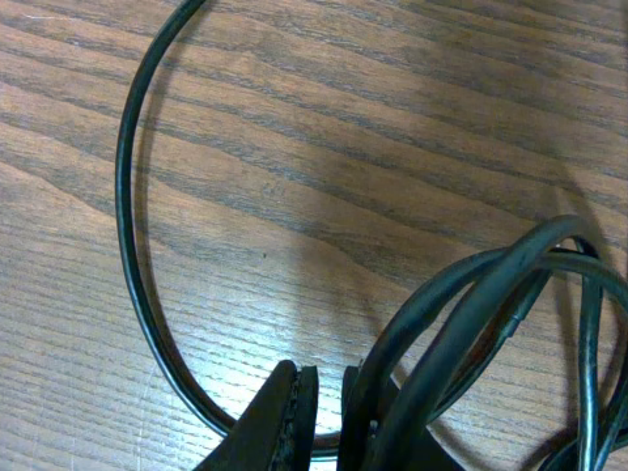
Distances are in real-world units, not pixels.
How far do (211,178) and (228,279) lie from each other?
3.4cm

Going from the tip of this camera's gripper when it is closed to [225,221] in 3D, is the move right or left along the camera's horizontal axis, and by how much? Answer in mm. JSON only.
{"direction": "left", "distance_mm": 32}

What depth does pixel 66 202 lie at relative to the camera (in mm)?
148

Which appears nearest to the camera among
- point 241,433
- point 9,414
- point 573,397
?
point 241,433

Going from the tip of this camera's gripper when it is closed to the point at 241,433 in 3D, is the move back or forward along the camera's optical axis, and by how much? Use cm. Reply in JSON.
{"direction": "back", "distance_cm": 3.1}

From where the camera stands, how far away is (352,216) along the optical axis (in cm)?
13.7

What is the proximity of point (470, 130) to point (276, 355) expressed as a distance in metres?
0.096

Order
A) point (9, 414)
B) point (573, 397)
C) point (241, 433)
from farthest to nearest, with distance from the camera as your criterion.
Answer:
1. point (9, 414)
2. point (573, 397)
3. point (241, 433)

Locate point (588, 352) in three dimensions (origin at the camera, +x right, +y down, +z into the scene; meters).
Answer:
(0.083, 0.036, 0.125)

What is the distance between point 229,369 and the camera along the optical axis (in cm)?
14.3

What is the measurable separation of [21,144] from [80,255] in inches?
1.73

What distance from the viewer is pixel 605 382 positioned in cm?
12.9

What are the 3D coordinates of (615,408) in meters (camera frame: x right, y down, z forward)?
(0.092, 0.053, 0.125)

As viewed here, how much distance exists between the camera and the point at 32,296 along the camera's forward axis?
150 millimetres

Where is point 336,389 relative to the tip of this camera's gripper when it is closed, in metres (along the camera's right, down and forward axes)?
(0.005, 0.016, 0.044)

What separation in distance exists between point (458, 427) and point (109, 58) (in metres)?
0.169

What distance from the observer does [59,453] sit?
0.493ft

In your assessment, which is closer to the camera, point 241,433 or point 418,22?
point 241,433

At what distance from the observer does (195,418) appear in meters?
0.144

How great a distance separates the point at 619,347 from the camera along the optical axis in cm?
12.8

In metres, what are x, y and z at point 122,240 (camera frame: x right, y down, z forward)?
(-0.064, 0.002, 0.144)

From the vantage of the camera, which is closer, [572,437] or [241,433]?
[241,433]

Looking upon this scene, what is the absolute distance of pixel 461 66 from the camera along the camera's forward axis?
0.435 feet

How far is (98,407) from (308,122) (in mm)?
121

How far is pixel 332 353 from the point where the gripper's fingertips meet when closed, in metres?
0.044
